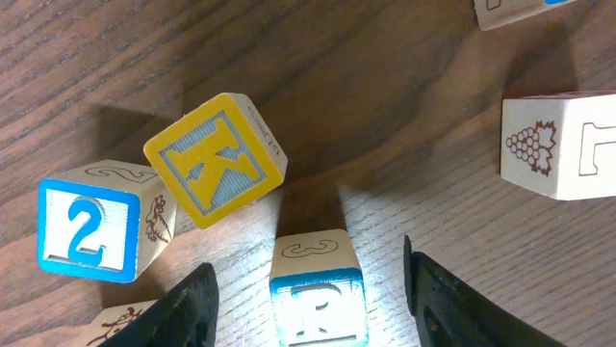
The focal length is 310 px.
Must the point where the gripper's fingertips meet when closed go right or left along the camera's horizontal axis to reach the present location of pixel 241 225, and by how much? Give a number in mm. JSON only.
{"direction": "left", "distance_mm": 25}

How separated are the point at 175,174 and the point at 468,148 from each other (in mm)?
105

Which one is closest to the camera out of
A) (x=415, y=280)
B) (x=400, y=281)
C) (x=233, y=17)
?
(x=415, y=280)

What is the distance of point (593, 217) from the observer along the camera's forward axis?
0.418 feet

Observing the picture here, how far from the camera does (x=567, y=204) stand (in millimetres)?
126

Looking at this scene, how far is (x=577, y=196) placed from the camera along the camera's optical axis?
92 millimetres

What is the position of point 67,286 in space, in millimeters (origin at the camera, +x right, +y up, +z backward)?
(-99, -48, -129)

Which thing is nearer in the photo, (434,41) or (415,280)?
(415,280)

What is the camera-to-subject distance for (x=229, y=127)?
86 mm

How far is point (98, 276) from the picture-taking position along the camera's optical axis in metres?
0.095

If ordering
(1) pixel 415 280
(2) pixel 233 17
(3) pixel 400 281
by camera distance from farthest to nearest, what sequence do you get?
(3) pixel 400 281 → (2) pixel 233 17 → (1) pixel 415 280

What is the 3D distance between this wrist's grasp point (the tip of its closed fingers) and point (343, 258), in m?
0.016

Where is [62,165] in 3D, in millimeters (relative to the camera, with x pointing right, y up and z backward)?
(-93, 3, -118)

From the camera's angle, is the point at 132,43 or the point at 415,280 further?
the point at 132,43

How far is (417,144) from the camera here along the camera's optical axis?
0.392ft

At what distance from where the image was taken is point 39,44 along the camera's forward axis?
0.358 ft

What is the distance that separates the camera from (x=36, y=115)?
0.374ft

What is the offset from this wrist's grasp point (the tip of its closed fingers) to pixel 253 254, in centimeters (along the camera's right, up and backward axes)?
(-2.1, 0.1, -3.3)

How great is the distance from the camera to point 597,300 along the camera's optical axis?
13.6 centimetres

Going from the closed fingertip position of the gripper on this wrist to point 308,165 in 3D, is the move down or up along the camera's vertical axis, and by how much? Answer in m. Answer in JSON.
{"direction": "up", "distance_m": 0.037}

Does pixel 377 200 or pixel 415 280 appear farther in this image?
pixel 377 200

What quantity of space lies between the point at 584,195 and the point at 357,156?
0.070m

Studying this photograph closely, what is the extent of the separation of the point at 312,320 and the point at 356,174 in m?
0.054

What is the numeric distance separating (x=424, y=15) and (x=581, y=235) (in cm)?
11.1

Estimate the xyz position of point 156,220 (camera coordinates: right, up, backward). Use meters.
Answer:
(-0.049, -0.016, -0.104)

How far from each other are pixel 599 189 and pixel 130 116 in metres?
0.156

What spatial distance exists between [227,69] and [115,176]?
0.052 meters
